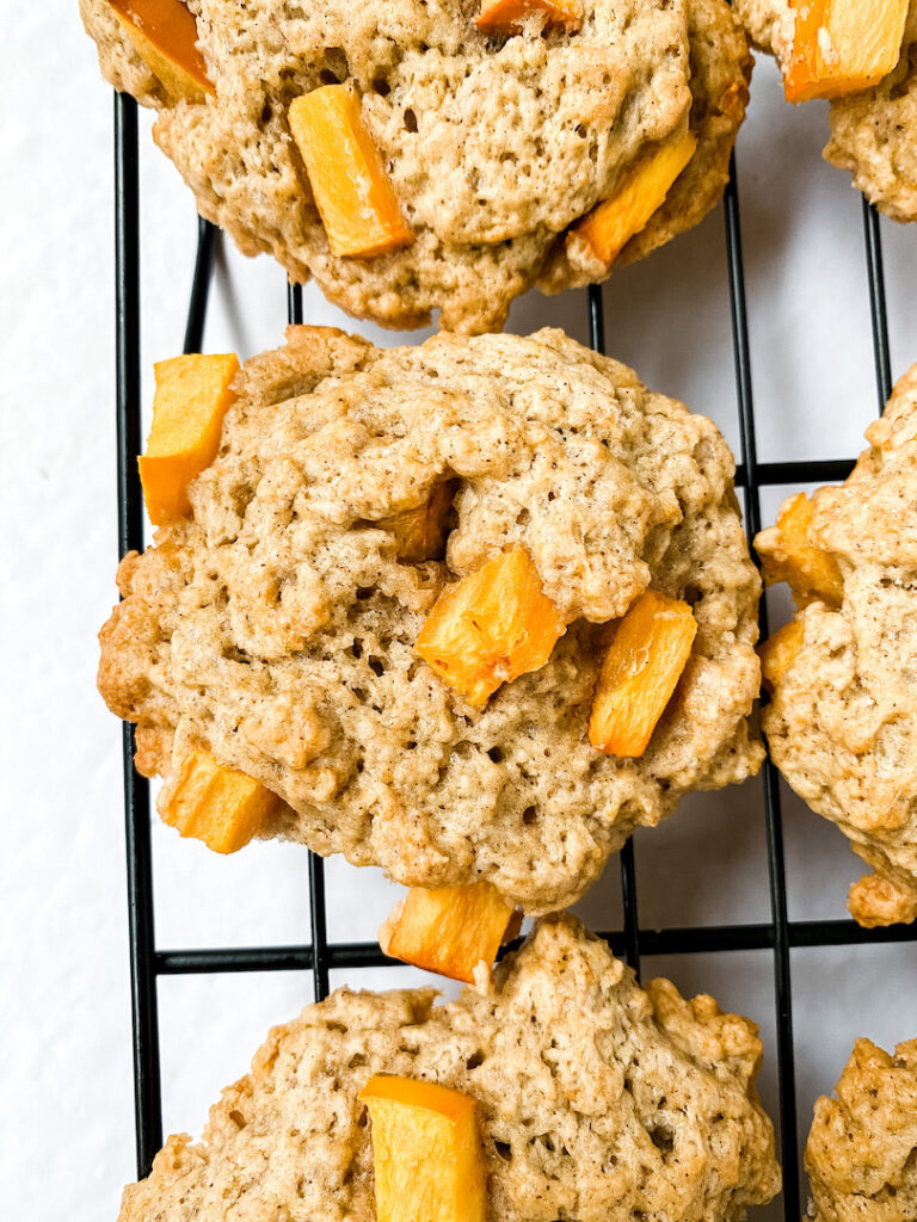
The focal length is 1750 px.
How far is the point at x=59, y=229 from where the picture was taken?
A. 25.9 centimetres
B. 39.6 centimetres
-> A.
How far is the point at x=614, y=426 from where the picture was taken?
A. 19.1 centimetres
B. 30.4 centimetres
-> A.
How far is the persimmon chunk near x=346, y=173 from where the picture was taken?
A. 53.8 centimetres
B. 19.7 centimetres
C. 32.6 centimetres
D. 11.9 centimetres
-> B.
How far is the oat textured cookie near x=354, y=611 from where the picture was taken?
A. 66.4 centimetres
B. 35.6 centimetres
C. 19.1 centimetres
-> C.
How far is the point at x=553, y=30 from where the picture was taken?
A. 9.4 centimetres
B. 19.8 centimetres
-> B.
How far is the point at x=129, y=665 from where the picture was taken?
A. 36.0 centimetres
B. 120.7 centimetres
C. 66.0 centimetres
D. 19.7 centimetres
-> D.
